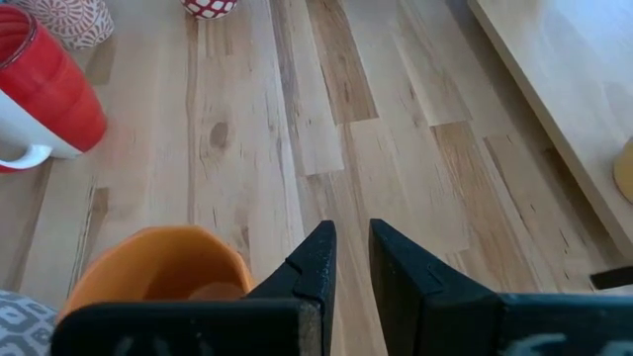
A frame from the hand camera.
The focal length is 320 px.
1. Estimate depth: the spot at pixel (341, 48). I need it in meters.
0.356m
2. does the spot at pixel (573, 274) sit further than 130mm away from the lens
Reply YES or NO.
YES
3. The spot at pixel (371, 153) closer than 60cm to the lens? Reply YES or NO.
YES
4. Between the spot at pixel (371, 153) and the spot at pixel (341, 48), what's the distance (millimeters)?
139mm
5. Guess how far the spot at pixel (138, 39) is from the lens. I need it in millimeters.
372mm
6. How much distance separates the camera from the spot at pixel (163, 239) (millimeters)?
168mm
